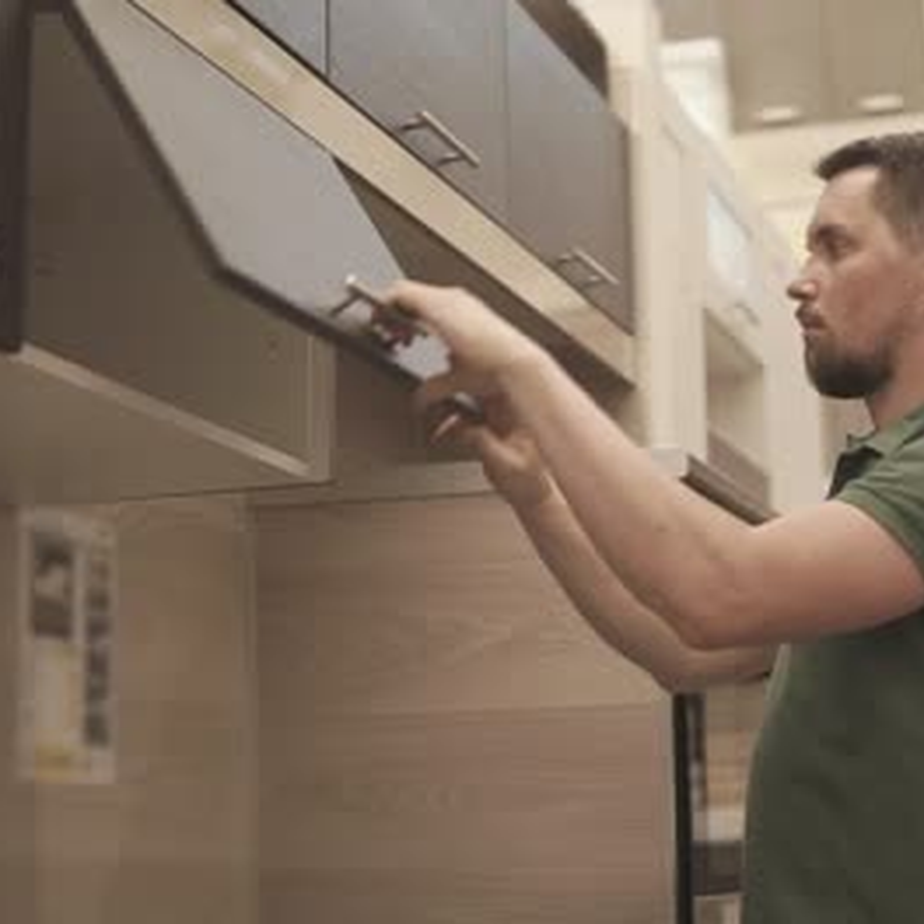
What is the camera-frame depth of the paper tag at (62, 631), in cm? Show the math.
Edge pixels: (67, 510), (67, 781)
Actual span across the view ≈ 28.4 cm
Apparent span = 781 − 510 = 271 px
Focal length ≈ 1990 px
Depth = focal length × actual span ÷ apparent span = 1990 × 28.4 ÷ 271 = 208.5 cm
